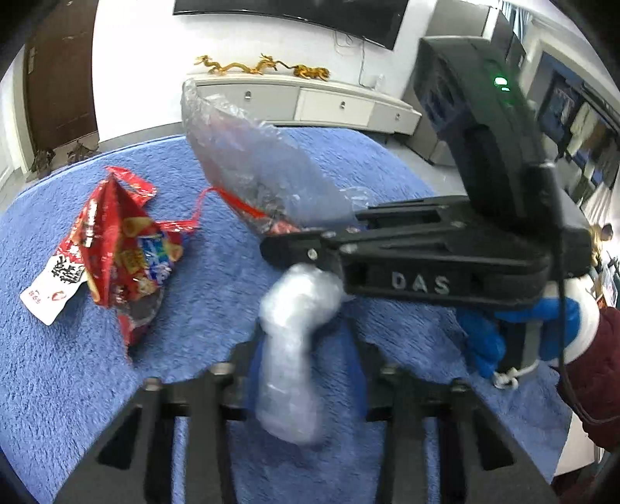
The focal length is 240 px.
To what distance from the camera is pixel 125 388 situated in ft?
0.295

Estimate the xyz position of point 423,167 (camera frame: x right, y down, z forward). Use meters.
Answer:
(0.931, -0.752, 1.637)

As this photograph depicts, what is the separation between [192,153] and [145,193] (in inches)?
3.73

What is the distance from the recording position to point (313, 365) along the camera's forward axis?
0.130 meters

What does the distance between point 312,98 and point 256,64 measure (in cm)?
42.4

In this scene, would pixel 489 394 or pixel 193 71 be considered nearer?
pixel 489 394

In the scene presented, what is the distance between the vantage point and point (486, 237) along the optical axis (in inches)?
3.03

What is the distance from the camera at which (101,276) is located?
3.59 inches

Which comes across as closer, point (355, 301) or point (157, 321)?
point (157, 321)

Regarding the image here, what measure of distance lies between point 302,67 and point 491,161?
61.61 inches

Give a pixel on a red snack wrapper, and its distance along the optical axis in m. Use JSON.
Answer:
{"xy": [119, 256], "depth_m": 0.098}

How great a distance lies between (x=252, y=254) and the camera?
16.9 centimetres

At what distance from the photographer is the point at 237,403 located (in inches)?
2.60

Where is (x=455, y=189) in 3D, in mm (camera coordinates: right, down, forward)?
(1177, -571, 1562)

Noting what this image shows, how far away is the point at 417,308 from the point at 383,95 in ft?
6.304

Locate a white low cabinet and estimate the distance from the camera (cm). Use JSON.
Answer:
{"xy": [310, 101], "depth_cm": 119.0}

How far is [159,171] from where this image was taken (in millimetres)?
207

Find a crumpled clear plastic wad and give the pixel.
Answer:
(294, 341)

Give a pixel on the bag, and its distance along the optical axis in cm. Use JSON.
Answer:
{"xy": [247, 163], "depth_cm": 11.6}

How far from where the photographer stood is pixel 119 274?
0.324 ft
